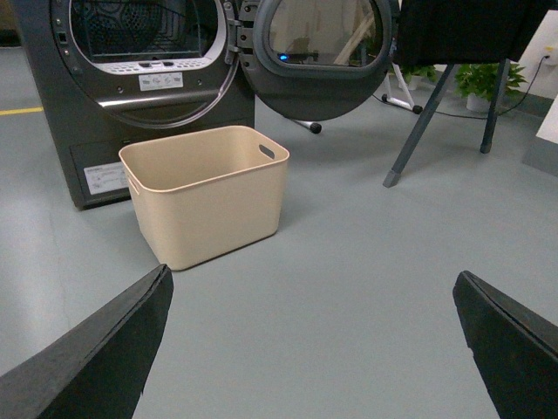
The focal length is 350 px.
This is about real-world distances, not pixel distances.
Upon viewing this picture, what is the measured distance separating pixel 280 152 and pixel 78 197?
1.972 feet

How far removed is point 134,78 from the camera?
0.935 meters

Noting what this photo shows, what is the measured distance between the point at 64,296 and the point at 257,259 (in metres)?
0.452

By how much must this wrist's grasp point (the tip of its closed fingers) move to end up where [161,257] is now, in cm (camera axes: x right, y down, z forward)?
(-28.7, 8.2, 72.0)

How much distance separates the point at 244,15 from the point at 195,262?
27.61 inches

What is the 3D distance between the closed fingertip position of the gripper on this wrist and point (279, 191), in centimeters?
80.0

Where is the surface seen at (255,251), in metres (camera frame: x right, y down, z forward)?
(-0.061, 0.099, 0.933)

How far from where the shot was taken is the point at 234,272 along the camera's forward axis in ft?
2.817

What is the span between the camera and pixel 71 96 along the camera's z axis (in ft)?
2.887

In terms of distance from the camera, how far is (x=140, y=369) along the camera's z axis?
8.4 centimetres

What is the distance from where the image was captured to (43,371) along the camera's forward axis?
2.41 inches

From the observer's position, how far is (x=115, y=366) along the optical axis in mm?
73

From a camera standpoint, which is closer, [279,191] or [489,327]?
[489,327]

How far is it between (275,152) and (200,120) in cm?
28.0

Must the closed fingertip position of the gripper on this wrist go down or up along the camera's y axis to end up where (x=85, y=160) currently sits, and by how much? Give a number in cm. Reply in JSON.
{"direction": "up", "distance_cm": 17.0}

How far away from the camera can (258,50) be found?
100.2 centimetres

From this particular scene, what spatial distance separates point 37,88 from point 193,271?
0.590 metres

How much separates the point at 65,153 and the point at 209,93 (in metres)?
0.432

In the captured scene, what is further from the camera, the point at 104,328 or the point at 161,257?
the point at 161,257

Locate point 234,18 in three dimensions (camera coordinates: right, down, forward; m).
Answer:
(-0.128, -0.563, 0.995)

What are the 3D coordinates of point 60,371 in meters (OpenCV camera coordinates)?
(-0.039, 0.028, 0.061)

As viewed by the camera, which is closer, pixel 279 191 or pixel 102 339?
pixel 102 339

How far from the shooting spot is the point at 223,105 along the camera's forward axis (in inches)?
42.60

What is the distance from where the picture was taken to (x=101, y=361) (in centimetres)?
6.8

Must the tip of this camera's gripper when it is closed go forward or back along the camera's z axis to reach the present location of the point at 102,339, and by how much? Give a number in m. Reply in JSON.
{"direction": "back", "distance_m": 0.033}
